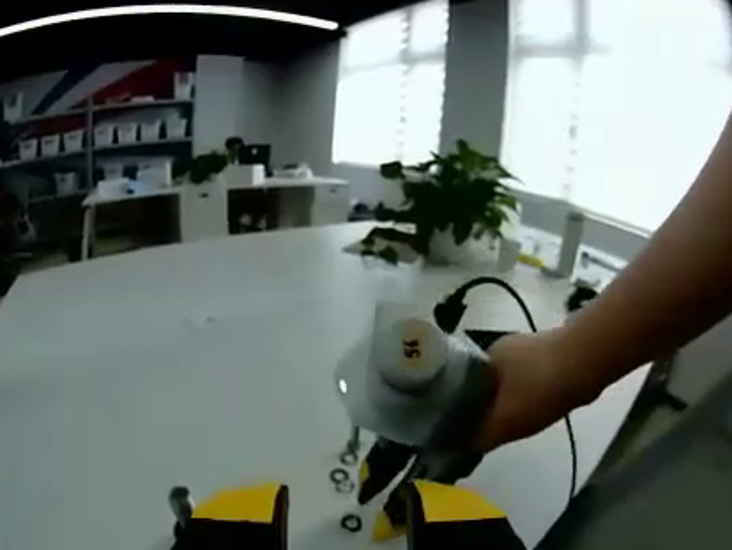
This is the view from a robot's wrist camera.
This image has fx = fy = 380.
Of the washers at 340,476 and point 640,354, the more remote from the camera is the washers at 340,476.
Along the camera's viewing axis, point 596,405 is 46 cm out.
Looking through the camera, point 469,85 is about 275 cm away.
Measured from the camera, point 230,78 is 489 cm away.
